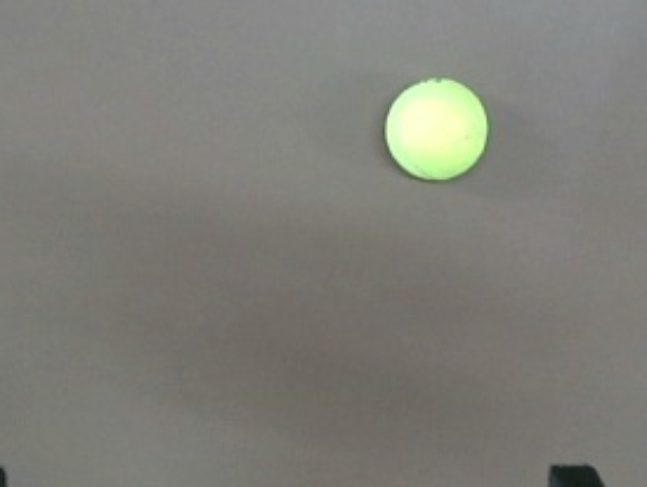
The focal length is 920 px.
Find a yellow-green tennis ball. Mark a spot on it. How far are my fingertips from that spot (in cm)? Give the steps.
Where the fingertips would meet: at (282, 484), depth ≈ 16.4 cm
Yellow-green tennis ball: at (435, 126), depth ≈ 58.2 cm
Ahead = object depth − fingertip depth = 58.2 − 16.4 = 41.8 cm
Right of the fingertips ≈ 7.1 cm
Down from the fingertips ≈ -7.0 cm
Total distance = √(ahead² + right² + down²) = √(41.8² + 7.1² + (-7.0)²) = 43.0 cm
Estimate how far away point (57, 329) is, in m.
0.664
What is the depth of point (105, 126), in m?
0.640
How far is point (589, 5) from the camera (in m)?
0.612
